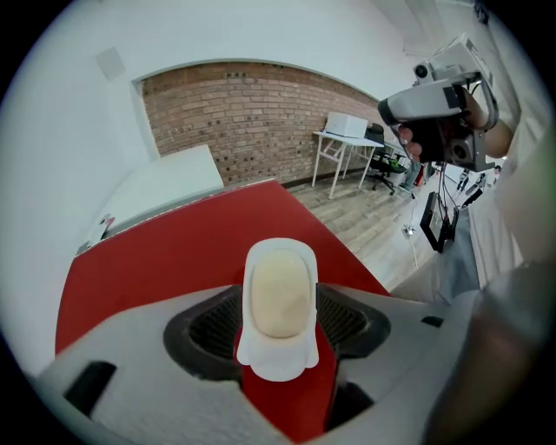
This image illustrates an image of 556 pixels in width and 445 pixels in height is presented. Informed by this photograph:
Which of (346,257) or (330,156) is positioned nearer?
(346,257)

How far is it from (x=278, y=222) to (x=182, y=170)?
0.563 m

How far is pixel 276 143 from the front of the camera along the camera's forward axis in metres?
1.443

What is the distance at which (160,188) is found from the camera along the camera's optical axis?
1.369 feet

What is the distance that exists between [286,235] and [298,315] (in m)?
0.166

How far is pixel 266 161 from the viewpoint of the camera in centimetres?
153.9

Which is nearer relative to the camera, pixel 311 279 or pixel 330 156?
pixel 311 279

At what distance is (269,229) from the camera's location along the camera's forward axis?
28.0 cm

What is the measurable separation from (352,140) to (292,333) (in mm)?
1847

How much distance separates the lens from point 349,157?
212.5 centimetres

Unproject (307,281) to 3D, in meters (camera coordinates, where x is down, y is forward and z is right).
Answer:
(0.063, 0.133, 0.033)

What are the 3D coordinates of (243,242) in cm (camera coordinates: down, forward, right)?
(4.0, 25.8, -6.8)

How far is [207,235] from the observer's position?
0.879 feet

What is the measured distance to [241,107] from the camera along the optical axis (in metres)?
1.009

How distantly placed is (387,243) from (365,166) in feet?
7.028

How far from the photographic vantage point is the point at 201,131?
99.2cm

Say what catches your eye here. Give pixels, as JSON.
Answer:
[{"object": "soap dish", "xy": [276, 363]}]

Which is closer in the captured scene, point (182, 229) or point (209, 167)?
point (182, 229)
